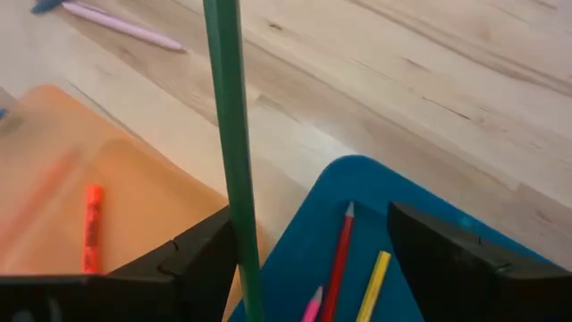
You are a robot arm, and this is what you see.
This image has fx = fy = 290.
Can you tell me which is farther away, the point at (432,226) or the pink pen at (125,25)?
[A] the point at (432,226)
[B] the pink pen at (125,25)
[B] the pink pen at (125,25)
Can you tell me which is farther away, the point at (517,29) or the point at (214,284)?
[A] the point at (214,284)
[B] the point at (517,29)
[B] the point at (517,29)
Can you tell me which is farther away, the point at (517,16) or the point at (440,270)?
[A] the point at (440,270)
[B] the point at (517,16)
[B] the point at (517,16)
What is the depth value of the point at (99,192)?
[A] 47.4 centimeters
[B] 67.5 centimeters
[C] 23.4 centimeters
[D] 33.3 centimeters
[C] 23.4 centimeters
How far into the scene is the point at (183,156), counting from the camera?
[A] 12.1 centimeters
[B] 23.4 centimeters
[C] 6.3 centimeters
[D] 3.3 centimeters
[B] 23.4 centimeters
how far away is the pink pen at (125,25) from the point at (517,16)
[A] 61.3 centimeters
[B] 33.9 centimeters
[B] 33.9 centimeters
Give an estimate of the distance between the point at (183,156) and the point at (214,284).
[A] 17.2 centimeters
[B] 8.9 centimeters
[A] 17.2 centimeters
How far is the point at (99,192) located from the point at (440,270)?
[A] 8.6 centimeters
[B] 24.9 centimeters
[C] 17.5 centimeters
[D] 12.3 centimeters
[B] 24.9 centimeters
